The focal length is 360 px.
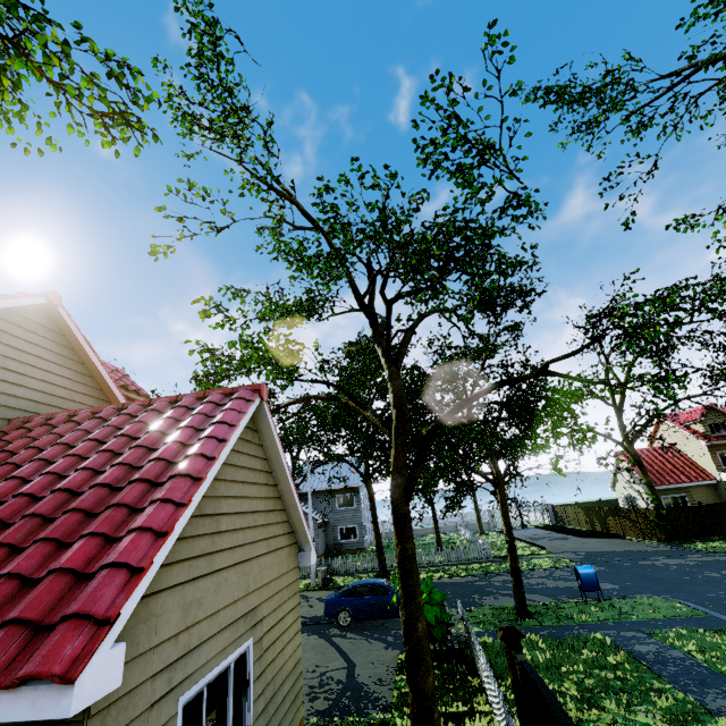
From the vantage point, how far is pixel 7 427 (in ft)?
23.2

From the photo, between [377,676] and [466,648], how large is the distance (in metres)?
3.11

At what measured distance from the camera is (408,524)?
759cm

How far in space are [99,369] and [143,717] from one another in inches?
326

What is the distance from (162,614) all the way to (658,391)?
32.9ft

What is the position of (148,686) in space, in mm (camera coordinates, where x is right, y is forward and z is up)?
(-2165, 3656, -3262)

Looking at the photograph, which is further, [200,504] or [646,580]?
[646,580]

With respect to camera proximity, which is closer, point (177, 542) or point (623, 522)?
point (177, 542)

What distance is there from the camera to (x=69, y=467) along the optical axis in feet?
17.5

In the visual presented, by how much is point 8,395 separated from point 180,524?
6.33m

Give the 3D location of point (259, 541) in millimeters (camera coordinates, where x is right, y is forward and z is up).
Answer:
(-1919, 6711, -3303)

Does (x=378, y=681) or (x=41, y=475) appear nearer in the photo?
(x=41, y=475)

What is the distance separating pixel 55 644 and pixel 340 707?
822 centimetres

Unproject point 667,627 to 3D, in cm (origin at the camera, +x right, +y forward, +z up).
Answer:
(944, 1125, -821)

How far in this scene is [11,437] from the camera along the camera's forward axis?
6.61m

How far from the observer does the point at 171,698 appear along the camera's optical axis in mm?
3957

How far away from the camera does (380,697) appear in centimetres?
862

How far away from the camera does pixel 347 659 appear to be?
36.7ft

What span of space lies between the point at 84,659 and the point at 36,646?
1.78ft

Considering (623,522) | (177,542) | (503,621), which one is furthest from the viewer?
(623,522)

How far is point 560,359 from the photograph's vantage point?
27.8 ft

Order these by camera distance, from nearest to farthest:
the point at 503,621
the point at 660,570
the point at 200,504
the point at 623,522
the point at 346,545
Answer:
1. the point at 200,504
2. the point at 503,621
3. the point at 660,570
4. the point at 623,522
5. the point at 346,545

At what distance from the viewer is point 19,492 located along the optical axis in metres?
4.80
